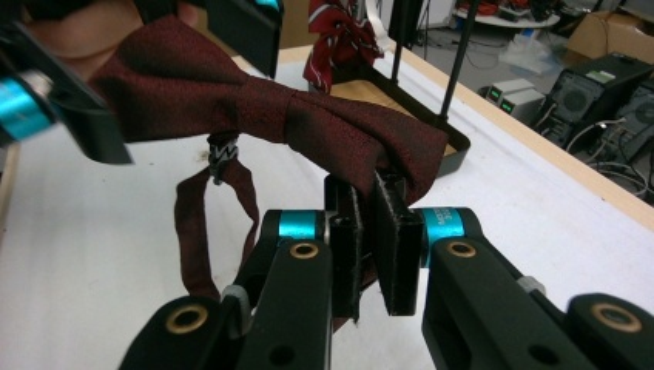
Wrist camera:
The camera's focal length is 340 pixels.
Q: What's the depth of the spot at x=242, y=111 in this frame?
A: Approx. 9.5 cm.
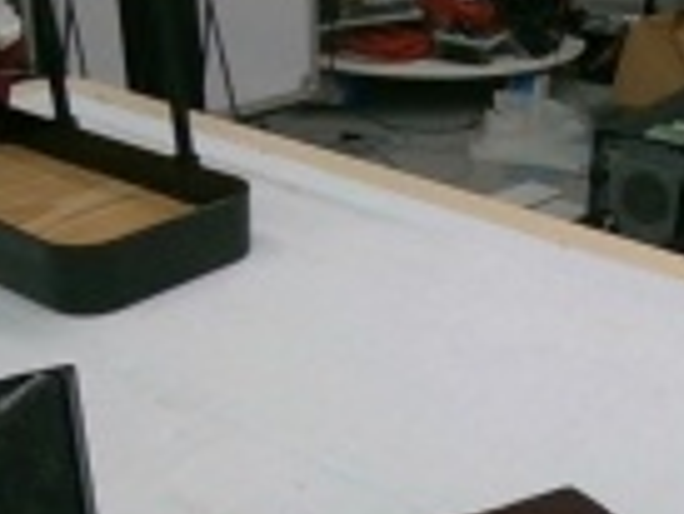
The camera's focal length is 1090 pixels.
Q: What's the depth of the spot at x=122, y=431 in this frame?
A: Approx. 36.1 cm.
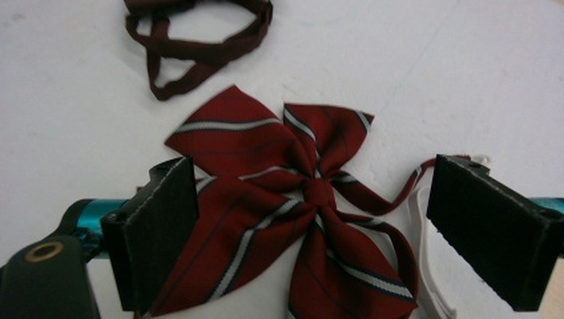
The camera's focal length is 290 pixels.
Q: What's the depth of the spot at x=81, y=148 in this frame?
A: Approx. 16.9 cm.
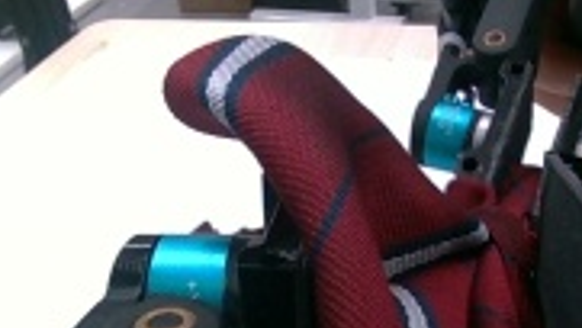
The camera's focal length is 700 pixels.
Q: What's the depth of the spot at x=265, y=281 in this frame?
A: Approx. 7.8 cm.
